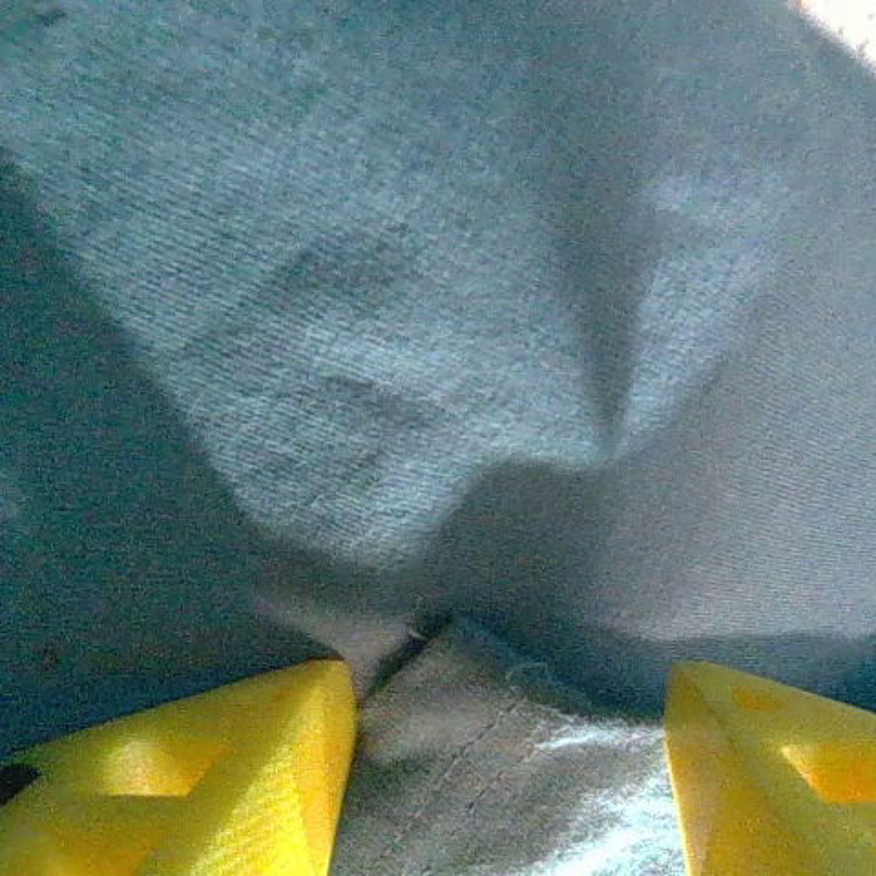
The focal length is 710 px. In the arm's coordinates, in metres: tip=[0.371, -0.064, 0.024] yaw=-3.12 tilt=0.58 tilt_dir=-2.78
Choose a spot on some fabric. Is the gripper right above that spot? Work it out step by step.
Fabric: at (599, 329)
Going straight down, the gripper lands at: (480, 671)
Gap right in the image ≈ 0.023 m
Gap up in the image ≈ 0.046 m
Image right, in the arm's axes = (cos(yaw), sin(yaw)) = (cos(-3.12), sin(-3.12)) = (-1.000, -0.022)
Image up, in the arm's axes = (-sin(yaw), cos(yaw)) = (0.022, -1.000)
Move = gap right · image right + gap up · image up = 0.023 · (-1.000, -0.022) + 0.046 · (0.022, -1.000) = (-0.022, -0.047) m
New position = tip + move = (0.371, -0.064) + (-0.022, -0.047) = (0.349, -0.111) m
Length of the move = √((-0.022)² + (-0.047)²) = 0.052 m
Lined up (within 0.02 m)? 0.052 ≥ 0.02, so no
